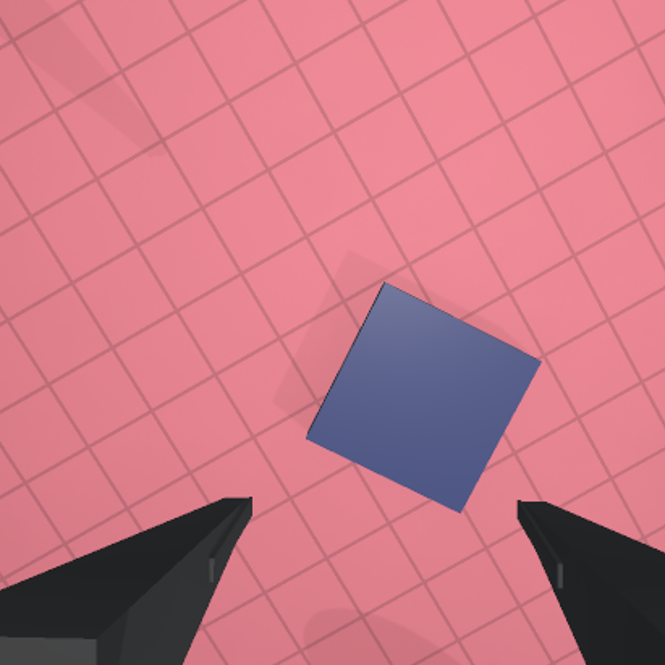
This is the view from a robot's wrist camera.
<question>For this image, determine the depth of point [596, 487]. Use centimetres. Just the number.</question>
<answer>19.0</answer>
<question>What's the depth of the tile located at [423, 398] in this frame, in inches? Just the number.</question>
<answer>7.1</answer>
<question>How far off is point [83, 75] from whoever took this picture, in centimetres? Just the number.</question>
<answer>17.6</answer>
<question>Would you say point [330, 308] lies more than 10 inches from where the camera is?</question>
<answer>no</answer>
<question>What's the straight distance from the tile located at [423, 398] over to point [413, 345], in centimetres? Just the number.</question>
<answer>2.0</answer>
